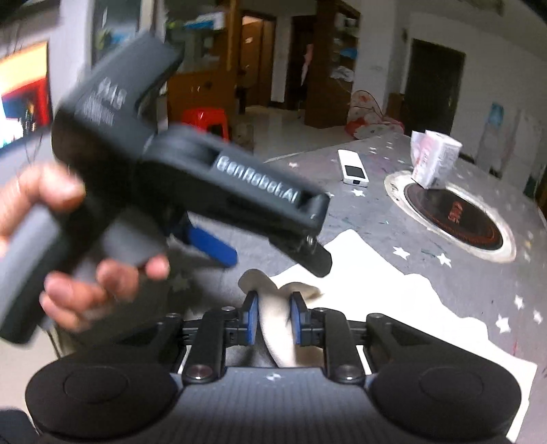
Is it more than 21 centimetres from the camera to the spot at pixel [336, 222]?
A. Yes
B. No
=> A
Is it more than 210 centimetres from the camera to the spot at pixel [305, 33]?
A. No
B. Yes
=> B
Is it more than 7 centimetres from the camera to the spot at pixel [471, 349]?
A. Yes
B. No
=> A
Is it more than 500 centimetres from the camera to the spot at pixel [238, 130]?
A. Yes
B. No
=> B
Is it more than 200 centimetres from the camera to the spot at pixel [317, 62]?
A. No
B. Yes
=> B
